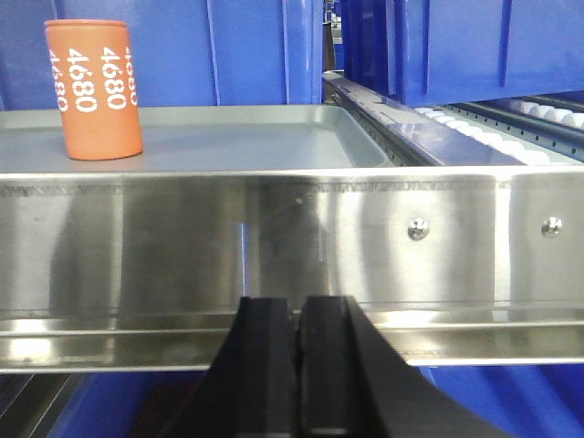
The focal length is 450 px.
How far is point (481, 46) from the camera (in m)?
0.565
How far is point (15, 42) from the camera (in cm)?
41.9
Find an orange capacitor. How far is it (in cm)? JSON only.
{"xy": [94, 89], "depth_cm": 27.3}
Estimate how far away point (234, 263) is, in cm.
19.8
